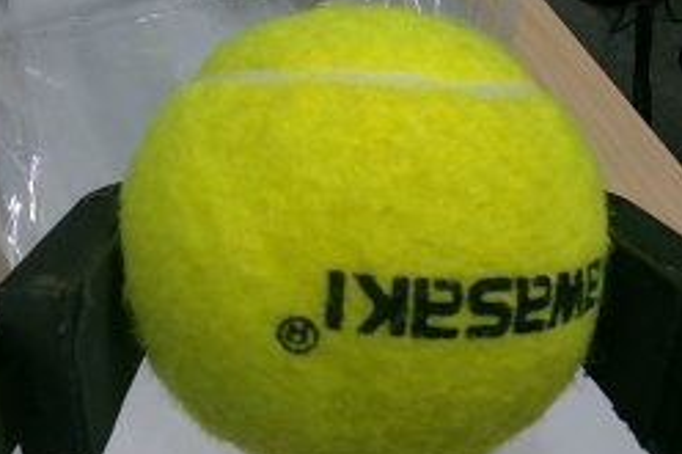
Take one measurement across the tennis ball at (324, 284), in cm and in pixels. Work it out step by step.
Real span: about 5.7 cm
Opposite edges: (193, 416), (530, 80)
Span in pixels = sqrt((530 - 193)^2 + (416 - 80)^2) = 476 px
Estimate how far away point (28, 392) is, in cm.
6.8
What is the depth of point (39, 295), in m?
0.065
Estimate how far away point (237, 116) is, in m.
0.067
